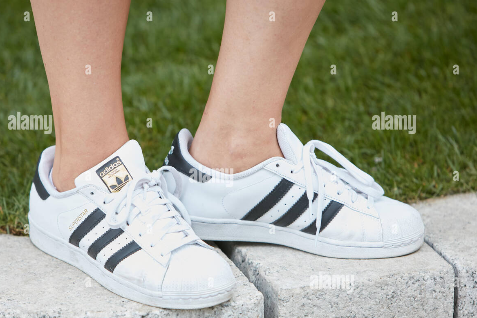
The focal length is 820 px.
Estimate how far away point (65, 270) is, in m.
0.813
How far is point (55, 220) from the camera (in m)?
0.805
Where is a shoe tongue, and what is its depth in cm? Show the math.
Pixel: (115, 169)
Opposite edges: (77, 186), (142, 155)
Apparent span = √((142 − 77)² + (186 − 155)²) = 72 px
Physical span ≈ 6.9 cm
Distance = focal length × physical span ÷ apparent span = 820 × 6.9 ÷ 72 = 78.6 cm
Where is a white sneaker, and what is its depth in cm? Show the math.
Pixel: (296, 202)
Opposite edges: (165, 176), (422, 227)
Apparent span = √((422 − 165)² + (227 − 176)²) = 262 px
Physical span ≈ 26.0 cm
Distance = focal length × physical span ÷ apparent span = 820 × 26.0 ÷ 262 = 81.4 cm
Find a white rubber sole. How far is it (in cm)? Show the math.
Pixel: (301, 240)
Opposite edges: (192, 227), (417, 249)
Apparent span = √((417 − 192)² + (249 − 227)²) = 226 px
Physical span ≈ 22.8 cm
Distance = focal length × physical span ÷ apparent span = 820 × 22.8 ÷ 226 = 82.7 cm
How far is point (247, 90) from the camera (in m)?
0.785
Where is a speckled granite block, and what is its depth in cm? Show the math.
Pixel: (350, 301)
Opposite edges: (222, 249), (452, 314)
Apparent span = √((452 − 222)² + (314 − 249)²) = 239 px
Physical span ≈ 22.9 cm
Distance = focal length × physical span ÷ apparent span = 820 × 22.9 ÷ 239 = 78.6 cm
